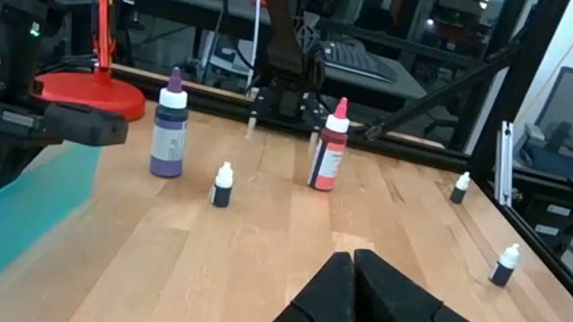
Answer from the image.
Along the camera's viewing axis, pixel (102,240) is 14.2 in out.
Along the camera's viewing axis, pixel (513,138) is 29.2 in out.
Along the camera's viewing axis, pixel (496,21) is 126.6 in out.
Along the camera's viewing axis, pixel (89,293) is 11.8 in out.
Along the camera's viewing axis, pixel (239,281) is 13.8 in out.
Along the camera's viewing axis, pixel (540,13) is 25.5 in out.
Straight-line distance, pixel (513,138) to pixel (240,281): 24.0 in.
